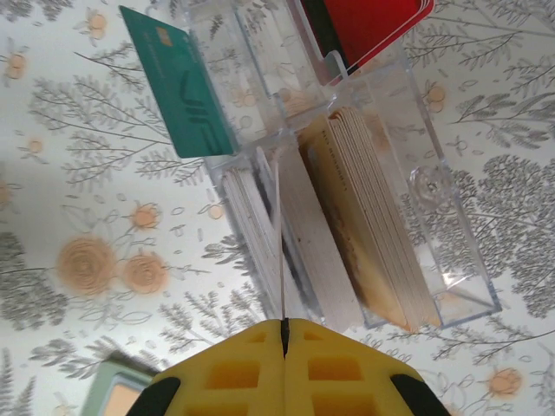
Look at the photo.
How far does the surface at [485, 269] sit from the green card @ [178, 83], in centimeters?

22.4 cm

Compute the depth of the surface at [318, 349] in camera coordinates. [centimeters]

7.3 cm

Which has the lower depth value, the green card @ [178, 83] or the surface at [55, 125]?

The green card @ [178, 83]

